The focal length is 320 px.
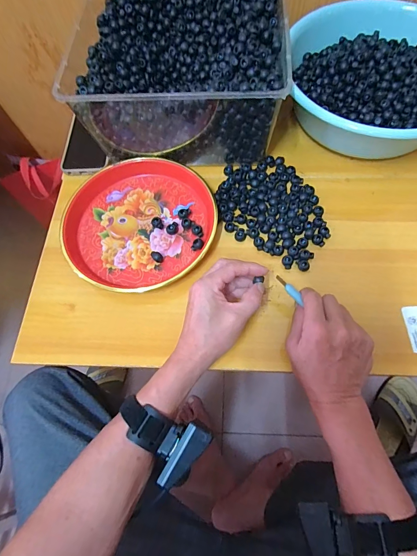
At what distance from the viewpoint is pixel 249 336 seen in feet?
1.38

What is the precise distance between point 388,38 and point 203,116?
35.6 cm

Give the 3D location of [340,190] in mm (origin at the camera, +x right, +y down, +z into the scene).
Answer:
(198, -131, 479)

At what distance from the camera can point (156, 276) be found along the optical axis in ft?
1.48

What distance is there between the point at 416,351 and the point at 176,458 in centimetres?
30.8

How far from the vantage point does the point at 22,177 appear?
2.494ft

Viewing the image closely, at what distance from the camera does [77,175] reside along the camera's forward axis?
1.722ft

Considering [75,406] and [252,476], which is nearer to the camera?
[75,406]

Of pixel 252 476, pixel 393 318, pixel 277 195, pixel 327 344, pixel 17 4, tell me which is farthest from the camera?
pixel 252 476

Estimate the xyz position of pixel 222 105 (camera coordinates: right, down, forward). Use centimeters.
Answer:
(1.8, -21.5, 40.0)

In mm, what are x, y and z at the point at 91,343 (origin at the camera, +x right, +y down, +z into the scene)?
(-152, 85, 428)

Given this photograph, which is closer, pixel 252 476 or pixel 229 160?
pixel 229 160

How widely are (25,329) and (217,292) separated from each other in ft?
0.87

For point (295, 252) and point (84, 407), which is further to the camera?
point (84, 407)

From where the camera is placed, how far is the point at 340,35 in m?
0.52

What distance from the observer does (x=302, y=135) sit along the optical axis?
0.52 metres

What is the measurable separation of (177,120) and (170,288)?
0.735 ft

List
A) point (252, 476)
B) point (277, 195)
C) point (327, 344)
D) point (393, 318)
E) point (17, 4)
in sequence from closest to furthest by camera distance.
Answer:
point (327, 344)
point (393, 318)
point (277, 195)
point (17, 4)
point (252, 476)

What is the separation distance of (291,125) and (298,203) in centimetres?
15.7

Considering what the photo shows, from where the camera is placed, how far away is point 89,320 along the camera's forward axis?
1.436ft

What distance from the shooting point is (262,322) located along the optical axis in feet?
1.40

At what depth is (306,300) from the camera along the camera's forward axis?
0.37m

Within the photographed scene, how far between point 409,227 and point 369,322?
15.0 centimetres
